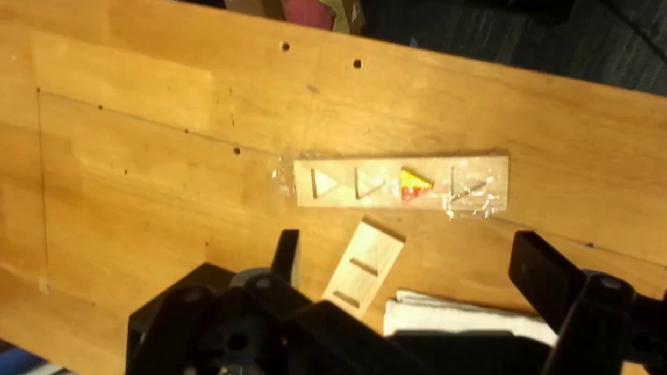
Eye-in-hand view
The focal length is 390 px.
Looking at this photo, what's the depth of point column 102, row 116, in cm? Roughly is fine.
51 centimeters
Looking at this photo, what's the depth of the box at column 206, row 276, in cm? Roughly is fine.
50 centimeters
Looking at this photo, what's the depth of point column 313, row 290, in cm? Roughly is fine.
48 centimeters
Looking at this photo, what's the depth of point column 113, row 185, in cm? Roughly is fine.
53 centimeters
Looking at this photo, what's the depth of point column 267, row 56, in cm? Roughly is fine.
43 centimeters
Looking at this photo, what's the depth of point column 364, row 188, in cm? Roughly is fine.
43 centimeters
